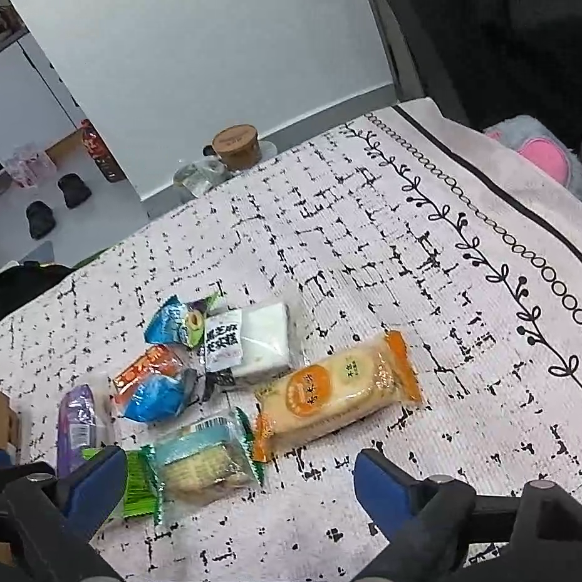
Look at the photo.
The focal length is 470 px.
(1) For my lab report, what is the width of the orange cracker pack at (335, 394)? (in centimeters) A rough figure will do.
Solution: approximately 4 cm
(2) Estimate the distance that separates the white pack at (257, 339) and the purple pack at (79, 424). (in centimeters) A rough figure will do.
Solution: approximately 15 cm
